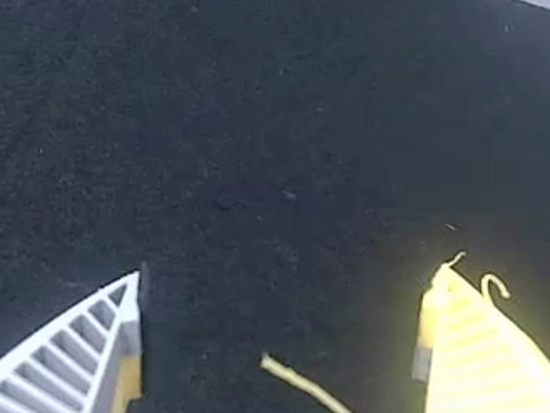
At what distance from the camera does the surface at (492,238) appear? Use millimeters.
324 millimeters.
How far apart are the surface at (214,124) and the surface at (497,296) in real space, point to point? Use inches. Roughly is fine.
5 inches.
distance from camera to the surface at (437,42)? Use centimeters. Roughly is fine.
42 centimeters.
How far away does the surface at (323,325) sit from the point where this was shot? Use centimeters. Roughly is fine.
27 centimeters.
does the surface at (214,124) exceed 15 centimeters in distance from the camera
Yes.
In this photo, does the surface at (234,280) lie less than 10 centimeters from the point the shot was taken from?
No.
